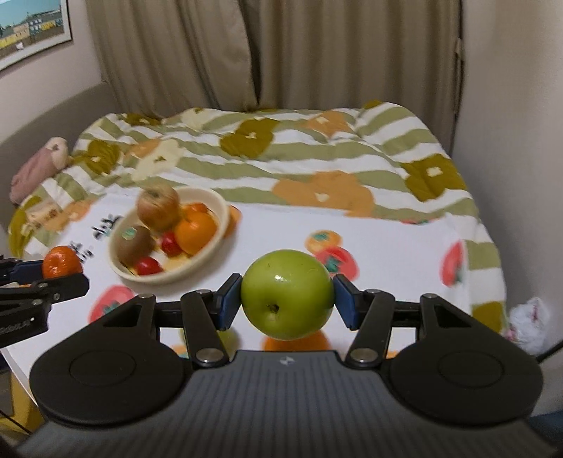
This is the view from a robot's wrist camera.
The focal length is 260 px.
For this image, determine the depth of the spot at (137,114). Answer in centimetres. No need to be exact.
approximately 141 cm
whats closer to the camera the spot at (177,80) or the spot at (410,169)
the spot at (410,169)
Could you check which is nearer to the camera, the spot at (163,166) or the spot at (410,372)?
the spot at (410,372)
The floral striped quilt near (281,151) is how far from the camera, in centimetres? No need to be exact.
approximately 86 cm
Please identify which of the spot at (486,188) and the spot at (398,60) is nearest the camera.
the spot at (486,188)
